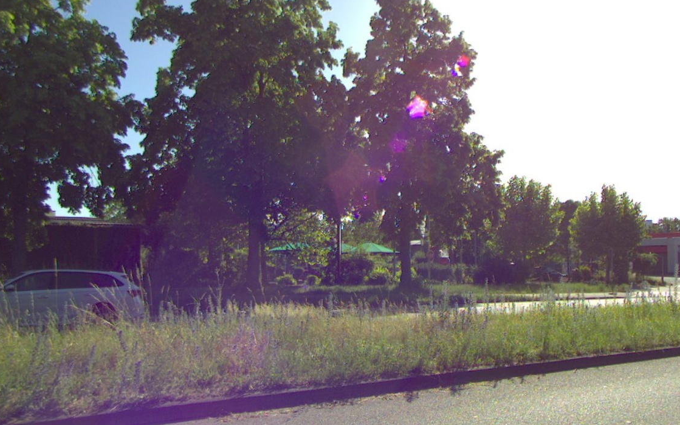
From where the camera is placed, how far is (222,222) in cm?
3274

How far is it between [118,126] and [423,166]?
14077 millimetres

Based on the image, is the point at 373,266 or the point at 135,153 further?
the point at 373,266

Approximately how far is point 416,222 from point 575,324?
31.8 m

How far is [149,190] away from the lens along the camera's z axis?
88.9ft

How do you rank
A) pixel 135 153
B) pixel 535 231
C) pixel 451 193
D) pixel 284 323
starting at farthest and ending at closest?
pixel 535 231 → pixel 451 193 → pixel 135 153 → pixel 284 323

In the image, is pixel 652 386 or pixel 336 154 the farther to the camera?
pixel 336 154

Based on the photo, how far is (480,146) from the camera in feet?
111

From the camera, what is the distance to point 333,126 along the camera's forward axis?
29248 mm

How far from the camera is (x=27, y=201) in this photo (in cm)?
2429

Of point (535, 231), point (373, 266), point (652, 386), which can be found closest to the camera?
point (652, 386)

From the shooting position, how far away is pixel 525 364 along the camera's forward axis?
25.2ft

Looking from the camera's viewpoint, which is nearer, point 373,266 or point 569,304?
point 569,304

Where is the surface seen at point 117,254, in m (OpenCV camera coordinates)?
(-12.62, 2.30, 33.63)

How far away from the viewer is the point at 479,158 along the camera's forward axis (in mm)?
34113

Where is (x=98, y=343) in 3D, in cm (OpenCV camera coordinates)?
(-268, 139, 651)

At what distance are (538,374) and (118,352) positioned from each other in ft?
16.4

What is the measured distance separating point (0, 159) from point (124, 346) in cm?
2014

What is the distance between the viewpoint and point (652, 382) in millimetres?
6983

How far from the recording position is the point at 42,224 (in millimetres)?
26846

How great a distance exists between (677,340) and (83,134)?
718 inches

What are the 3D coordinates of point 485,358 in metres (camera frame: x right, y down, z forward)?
(1.85, 1.78, 7.51)

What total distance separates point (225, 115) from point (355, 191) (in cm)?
956
